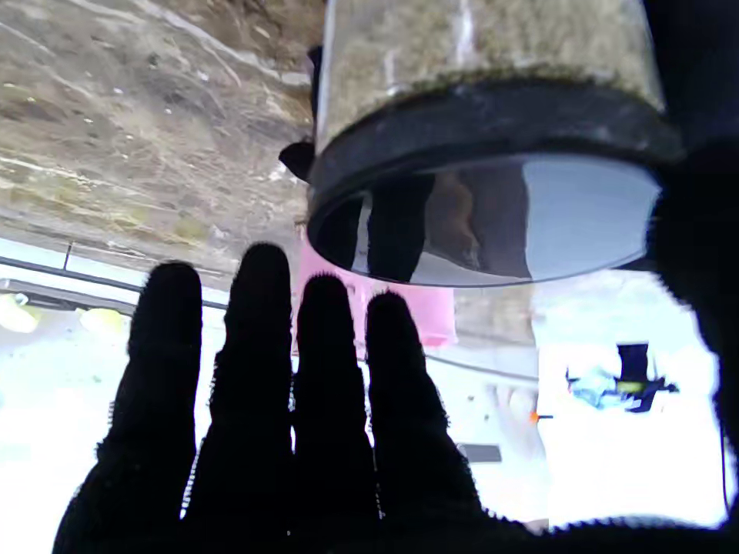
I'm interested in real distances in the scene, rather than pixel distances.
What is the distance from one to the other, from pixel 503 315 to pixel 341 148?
548 mm

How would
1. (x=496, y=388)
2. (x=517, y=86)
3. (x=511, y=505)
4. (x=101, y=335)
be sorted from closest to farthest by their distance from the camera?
(x=517, y=86) < (x=101, y=335) < (x=511, y=505) < (x=496, y=388)

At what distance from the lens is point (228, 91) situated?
188 millimetres

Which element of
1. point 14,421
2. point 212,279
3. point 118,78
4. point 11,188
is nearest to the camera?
point 118,78

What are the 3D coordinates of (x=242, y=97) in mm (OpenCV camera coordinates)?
(-59, -84, 191)

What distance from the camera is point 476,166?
0.091m

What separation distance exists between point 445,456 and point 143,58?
188 mm

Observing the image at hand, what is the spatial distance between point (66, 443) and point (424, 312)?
0.362 m

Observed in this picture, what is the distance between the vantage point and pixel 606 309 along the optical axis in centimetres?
54.0

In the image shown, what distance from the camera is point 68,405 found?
393mm

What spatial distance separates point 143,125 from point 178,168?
0.144 feet

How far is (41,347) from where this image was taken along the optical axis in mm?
397

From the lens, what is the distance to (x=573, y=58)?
0.287 feet

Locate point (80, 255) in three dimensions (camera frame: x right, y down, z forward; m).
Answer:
(-0.321, -0.024, 0.441)

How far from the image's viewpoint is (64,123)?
0.691 feet

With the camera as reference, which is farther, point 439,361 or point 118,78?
point 439,361

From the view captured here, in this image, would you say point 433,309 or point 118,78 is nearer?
point 118,78

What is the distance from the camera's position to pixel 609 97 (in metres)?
0.087

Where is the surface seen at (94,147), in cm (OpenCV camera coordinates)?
(-16.1, -7.6, 23.3)

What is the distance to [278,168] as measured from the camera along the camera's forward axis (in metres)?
0.251

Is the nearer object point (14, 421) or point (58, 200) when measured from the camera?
point (58, 200)

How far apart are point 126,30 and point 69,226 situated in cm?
26.8

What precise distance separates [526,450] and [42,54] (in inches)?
40.68
